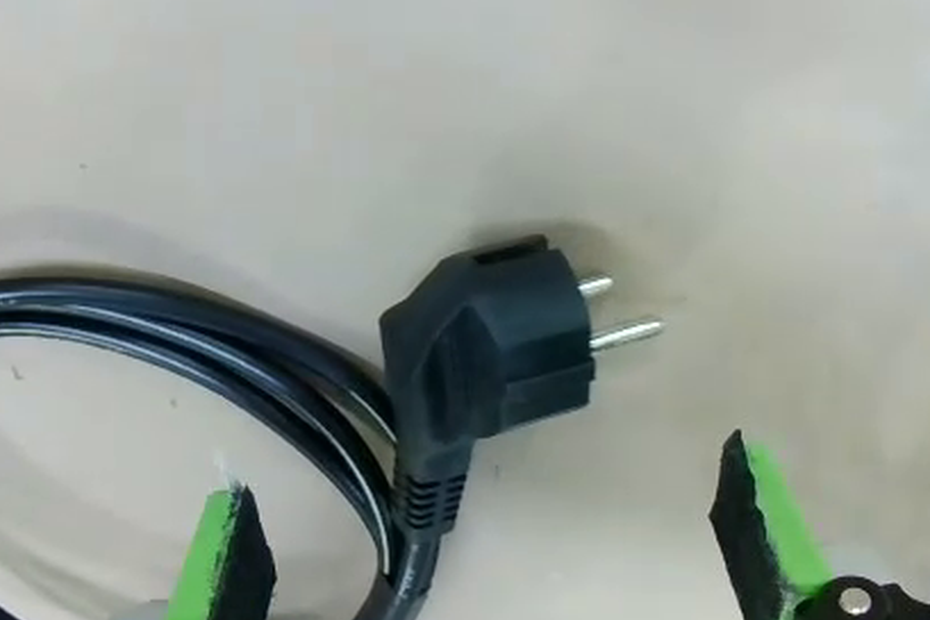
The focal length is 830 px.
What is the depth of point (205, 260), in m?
0.182
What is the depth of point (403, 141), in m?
0.165
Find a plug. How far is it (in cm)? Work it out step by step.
Position in the image: (492, 344)
Edge pixels: (409, 293), (529, 423)
Size in the image = sqrt((529 - 409)^2 + (423 - 293)^2) = 177 px
Actual size: about 3.4 cm
Depth = focal length * actual size / size in the image = 830 * 3.4 / 177 = 15.9 cm
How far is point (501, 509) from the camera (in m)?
0.209
